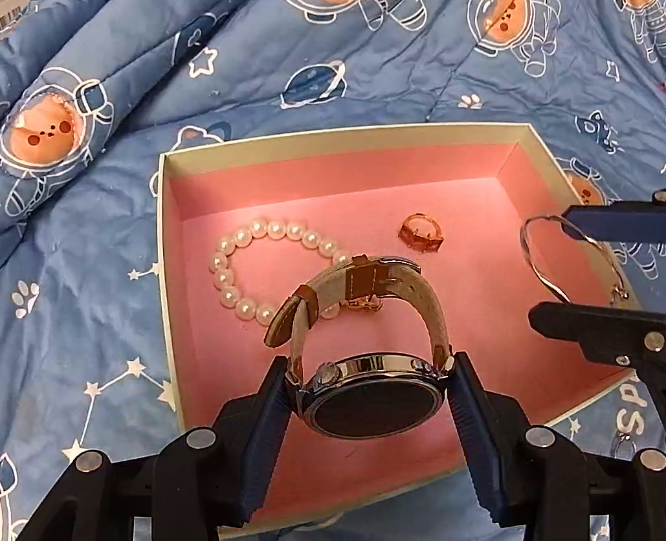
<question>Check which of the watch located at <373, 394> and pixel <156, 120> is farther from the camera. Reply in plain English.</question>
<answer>Given the watch located at <373, 394> and pixel <156, 120>, the farther one from the lens is pixel <156, 120>.</answer>
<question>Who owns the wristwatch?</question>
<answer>Can't tell from the photo</answer>
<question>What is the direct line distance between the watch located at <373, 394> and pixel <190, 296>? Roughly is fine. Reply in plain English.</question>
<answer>The distance separating the watch located at <373, 394> and pixel <190, 296> is roughly 11 centimeters.</answer>
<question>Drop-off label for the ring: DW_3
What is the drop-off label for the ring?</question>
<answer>DW_3</answer>
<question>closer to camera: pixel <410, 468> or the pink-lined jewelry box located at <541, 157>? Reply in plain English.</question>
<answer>Of pixel <410, 468> and the pink-lined jewelry box located at <541, 157>, the lower depth value goes to pixel <410, 468>.</answer>
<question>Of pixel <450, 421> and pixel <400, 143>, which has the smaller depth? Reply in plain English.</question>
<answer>Between pixel <450, 421> and pixel <400, 143>, the one closer to the camera is pixel <450, 421>.</answer>
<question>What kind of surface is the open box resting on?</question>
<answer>A blue space-themed quilted fabric</answer>
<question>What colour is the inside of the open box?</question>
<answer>Pink</answer>
